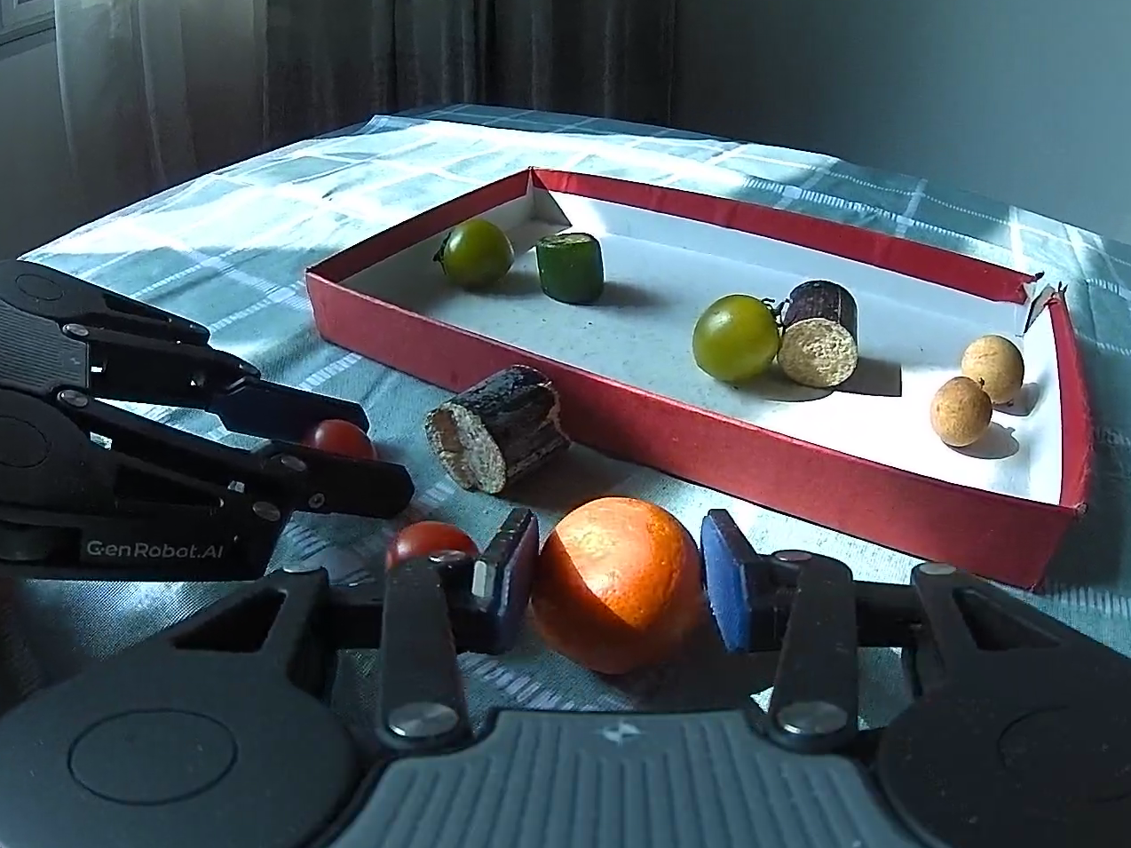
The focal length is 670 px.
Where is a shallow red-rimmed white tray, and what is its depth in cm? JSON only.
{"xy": [855, 461], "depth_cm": 18.2}
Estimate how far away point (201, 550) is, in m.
0.123
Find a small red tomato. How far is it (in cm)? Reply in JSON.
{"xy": [347, 437], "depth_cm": 20.1}
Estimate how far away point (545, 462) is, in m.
0.220
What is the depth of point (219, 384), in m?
0.188
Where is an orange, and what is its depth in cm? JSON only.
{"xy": [618, 593], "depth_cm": 12.7}
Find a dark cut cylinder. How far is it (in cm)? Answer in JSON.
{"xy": [820, 313], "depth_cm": 26.0}
